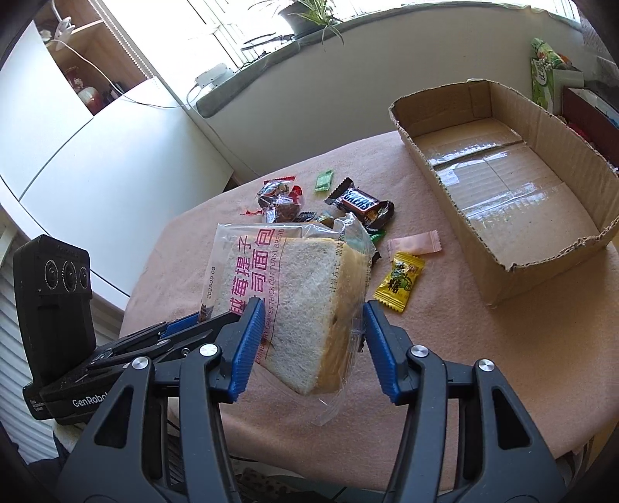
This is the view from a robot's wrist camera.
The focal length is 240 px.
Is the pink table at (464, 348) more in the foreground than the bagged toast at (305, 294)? no
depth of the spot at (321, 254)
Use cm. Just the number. 10.5
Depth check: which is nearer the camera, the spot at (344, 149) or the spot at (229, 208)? spot at (344, 149)
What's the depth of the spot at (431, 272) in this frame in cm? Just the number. 17.9
